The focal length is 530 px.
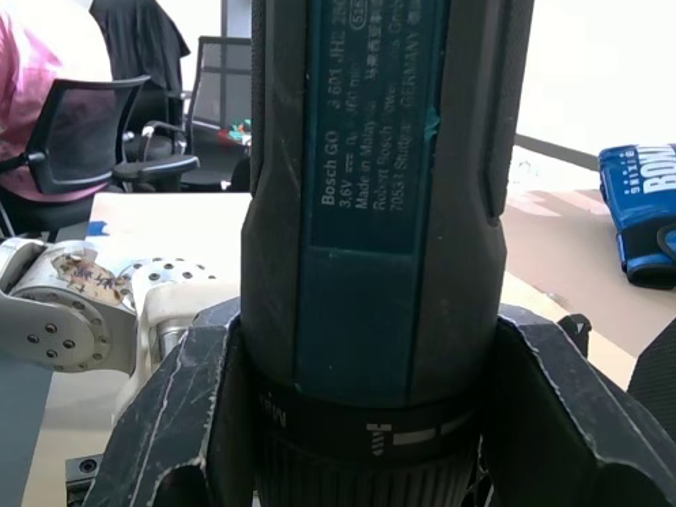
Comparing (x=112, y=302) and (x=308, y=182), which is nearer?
(x=308, y=182)

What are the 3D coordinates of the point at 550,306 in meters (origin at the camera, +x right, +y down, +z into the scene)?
(0.181, 0.045, 0.459)

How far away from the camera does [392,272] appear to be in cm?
6.4

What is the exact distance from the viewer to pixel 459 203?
0.206ft

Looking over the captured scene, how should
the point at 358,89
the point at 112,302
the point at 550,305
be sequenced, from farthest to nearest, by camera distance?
1. the point at 550,305
2. the point at 112,302
3. the point at 358,89

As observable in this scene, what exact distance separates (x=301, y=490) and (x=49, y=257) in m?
0.25

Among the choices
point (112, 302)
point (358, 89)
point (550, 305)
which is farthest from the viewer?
point (550, 305)

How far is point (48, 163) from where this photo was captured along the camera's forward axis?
143.6cm

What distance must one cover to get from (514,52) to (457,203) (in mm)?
19

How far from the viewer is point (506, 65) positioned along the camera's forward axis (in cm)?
6.2

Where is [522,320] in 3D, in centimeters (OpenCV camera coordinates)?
(2.6, 0.9, 7.7)

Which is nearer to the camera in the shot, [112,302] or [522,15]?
[522,15]

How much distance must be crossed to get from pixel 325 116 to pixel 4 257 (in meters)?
0.27

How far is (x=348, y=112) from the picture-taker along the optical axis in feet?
0.20

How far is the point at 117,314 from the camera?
26.0 centimetres

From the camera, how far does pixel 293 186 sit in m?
0.06

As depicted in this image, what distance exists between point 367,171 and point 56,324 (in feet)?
0.81

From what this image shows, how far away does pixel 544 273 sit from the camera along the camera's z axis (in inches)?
20.70

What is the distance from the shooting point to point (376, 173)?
6.2 cm

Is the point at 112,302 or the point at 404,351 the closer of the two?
the point at 404,351

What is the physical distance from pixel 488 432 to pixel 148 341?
0.15 metres

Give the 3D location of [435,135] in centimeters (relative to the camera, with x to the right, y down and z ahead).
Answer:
(1.1, -1.3, 6.0)
